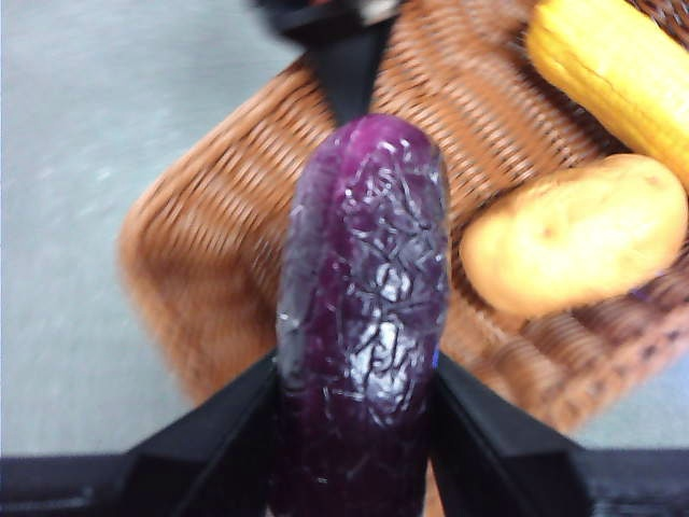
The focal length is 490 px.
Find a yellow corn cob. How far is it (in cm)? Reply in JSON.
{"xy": [604, 53], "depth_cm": 23.1}
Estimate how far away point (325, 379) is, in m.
0.09
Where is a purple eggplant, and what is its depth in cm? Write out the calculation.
Pixel: (362, 306)
Endpoints: (277, 312), (444, 322)
Size in the image = √((444 - 277)² + (322 - 312)²) = 167 px
True size ≈ 3.2 cm
Distance = focal length × true size / size in the image = 490 × 3.2 / 167 = 9.4 cm
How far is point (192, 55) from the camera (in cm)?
49.5
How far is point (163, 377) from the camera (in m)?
0.44
